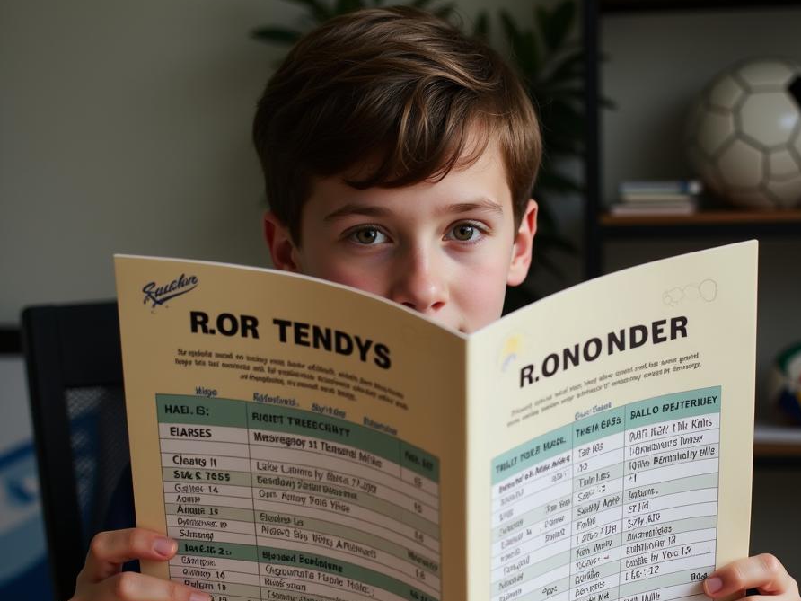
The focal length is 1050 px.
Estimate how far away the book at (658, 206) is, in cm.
189.6
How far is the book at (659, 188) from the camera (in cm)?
191.0
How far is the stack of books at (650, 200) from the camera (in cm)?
189.9
